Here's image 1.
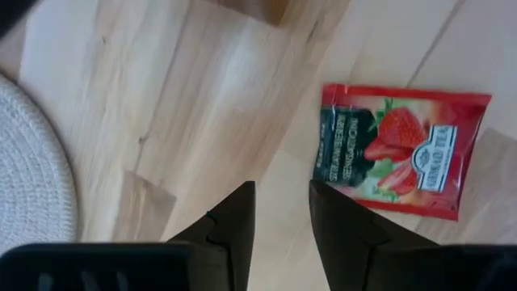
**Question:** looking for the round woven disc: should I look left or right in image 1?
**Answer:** left

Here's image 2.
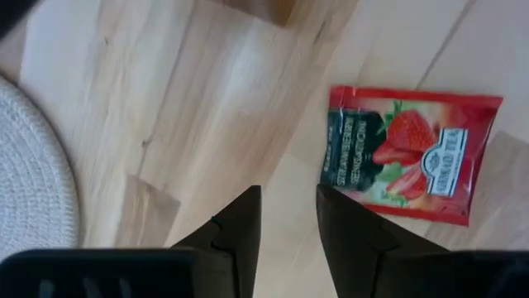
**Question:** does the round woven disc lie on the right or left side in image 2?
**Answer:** left

